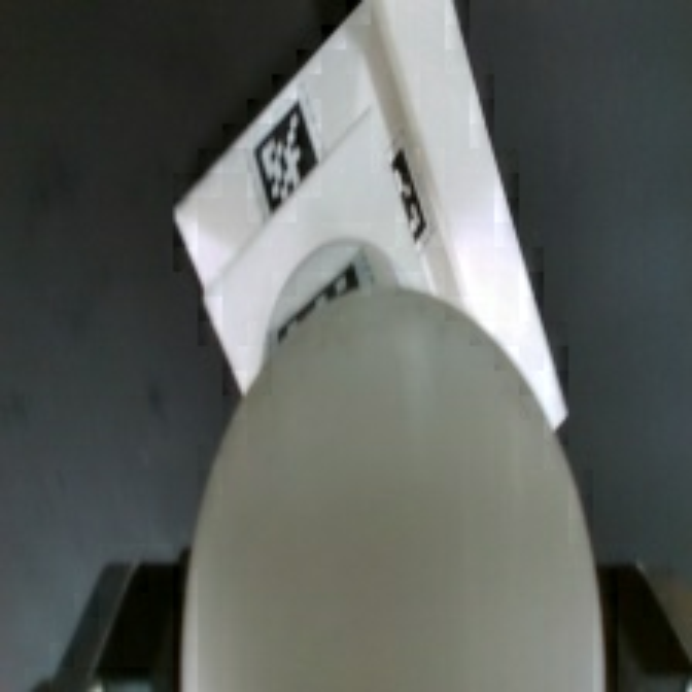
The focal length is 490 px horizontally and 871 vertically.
(1) Is the camera closer to point (245, 261) than to point (452, 270)?
A) Yes
B) No
Solution: A
(2) For the log: distance between point (50, 384) and point (91, 498)?
A) 0.032m
B) 0.047m
Solution: A
(3) I'm checking: point (91, 498) further than 0.1m from the camera?
A) Yes
B) No
Solution: A
(4) How much is the distance from point (115, 301) to point (591, 261)?
A) 0.201m
B) 0.313m
Solution: A
(5) Depth of point (50, 384) from the viewer?
A) 0.201m
B) 0.393m
C) 0.103m
Solution: A
